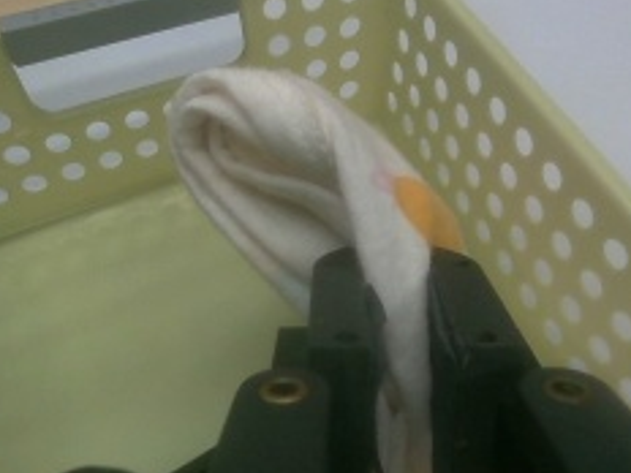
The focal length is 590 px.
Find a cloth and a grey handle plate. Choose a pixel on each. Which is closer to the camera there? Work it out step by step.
Cloth: pixel (295, 172), depth ≈ 11.8 cm
Grey handle plate: pixel (123, 42), depth ≈ 20.5 cm
Depths: 11.8 < 20.5
Closer: cloth
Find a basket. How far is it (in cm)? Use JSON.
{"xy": [599, 303], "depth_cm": 17.2}
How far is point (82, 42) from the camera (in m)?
0.197
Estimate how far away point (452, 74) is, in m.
0.207
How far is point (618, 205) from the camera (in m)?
0.155
